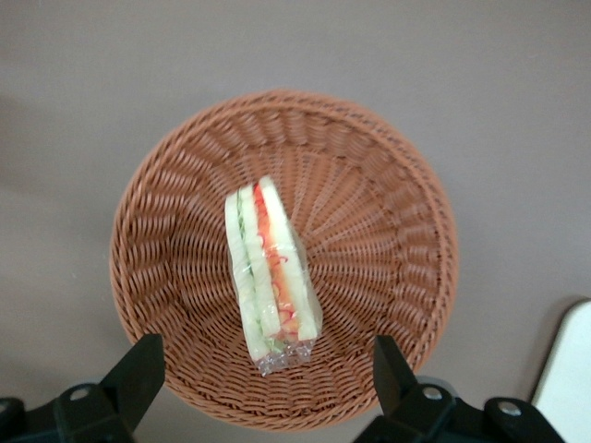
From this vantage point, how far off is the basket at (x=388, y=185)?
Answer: 0.321 metres.
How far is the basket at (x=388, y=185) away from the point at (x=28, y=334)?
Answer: Just about 0.379 metres.
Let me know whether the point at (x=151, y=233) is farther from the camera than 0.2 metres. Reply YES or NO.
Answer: YES
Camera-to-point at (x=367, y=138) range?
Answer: 0.296 metres.
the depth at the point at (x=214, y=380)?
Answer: Roughly 0.328 metres from the viewpoint.
